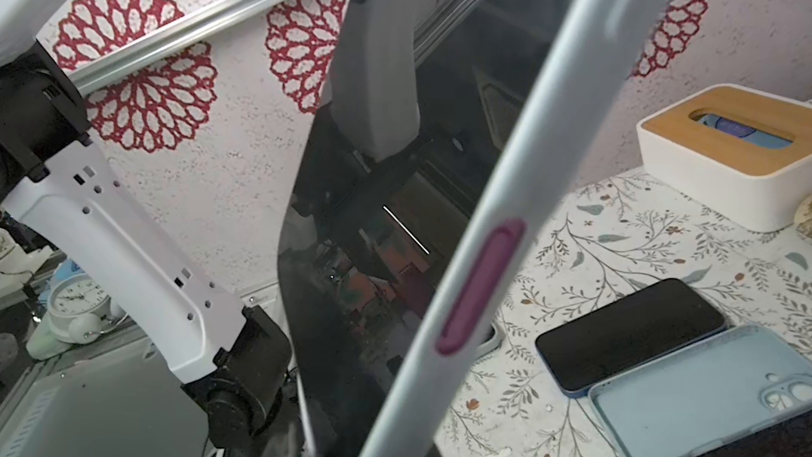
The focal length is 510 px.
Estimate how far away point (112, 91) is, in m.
0.667
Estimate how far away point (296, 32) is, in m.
0.641
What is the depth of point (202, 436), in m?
0.564
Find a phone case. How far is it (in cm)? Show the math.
Pixel: (737, 381)
Opposite edges: (608, 436), (800, 355)
Apparent span = √((800 − 608)² + (436 − 355)²) = 208 px
Physical span ≈ 15.3 cm
Depth = focal length × physical span / apparent span = 510 × 15.3 / 208 = 37.5 cm
